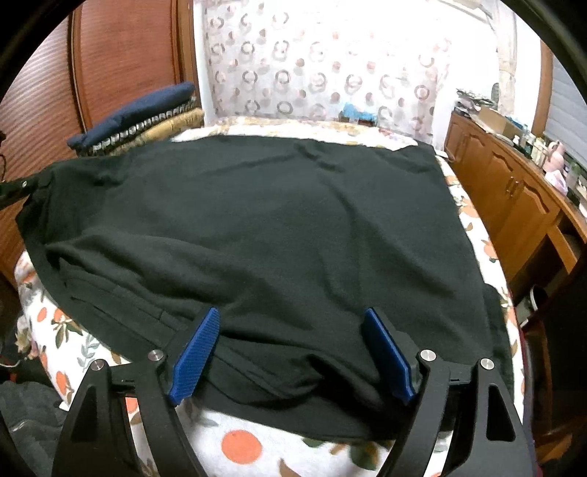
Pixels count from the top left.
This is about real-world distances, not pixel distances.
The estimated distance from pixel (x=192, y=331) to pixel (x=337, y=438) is 0.10 m.
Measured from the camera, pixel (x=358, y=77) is 1.52 m away.
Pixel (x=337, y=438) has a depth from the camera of 0.10 m.
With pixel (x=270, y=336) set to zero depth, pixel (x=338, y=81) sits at 1.47 m.
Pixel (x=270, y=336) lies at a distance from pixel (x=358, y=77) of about 2.17 m.
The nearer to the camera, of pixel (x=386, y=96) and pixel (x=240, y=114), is pixel (x=386, y=96).
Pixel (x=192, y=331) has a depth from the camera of 0.09 m.
